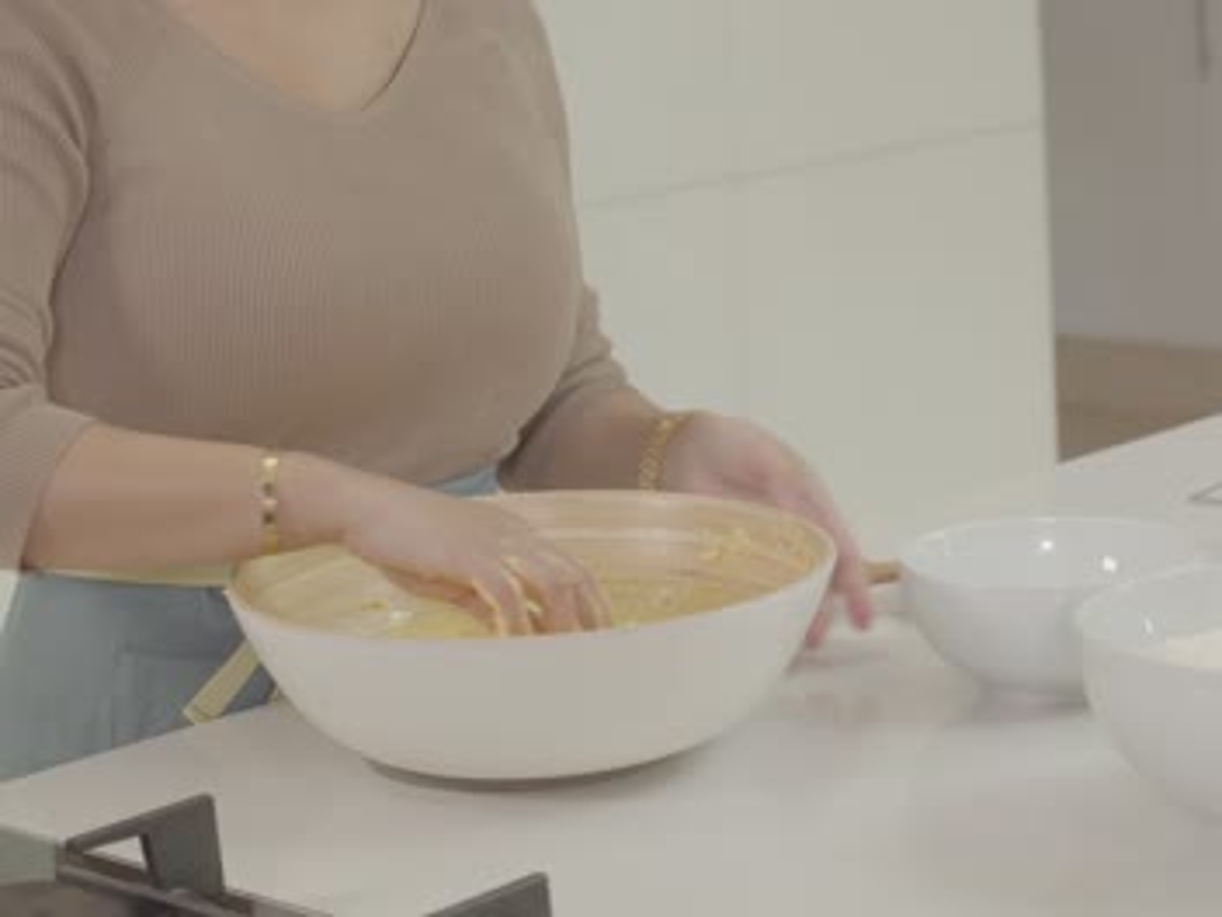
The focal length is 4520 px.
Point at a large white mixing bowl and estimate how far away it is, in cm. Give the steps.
Location: (550, 675)
Opposite edges: (279, 682), (821, 599)
Size in pixels = √((821 − 279)² + (682 − 599)²) = 548 px
True size ≈ 29.3 cm
Distance from the camera = focal length × true size ÷ size in pixels = 4520 × 29.3 ÷ 548 = 241.7 cm
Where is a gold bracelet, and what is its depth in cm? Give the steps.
Location: (269, 505)
Opposite edges: (269, 453), (269, 554)
Size in pixels = 554 − 453 = 101 px
True size ≈ 5.6 cm
Distance from the camera = focal length × true size ÷ size in pixels = 4520 × 5.6 ÷ 101 = 250.6 cm
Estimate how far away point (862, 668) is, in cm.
266.0
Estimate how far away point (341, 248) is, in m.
2.746
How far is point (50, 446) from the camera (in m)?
2.566
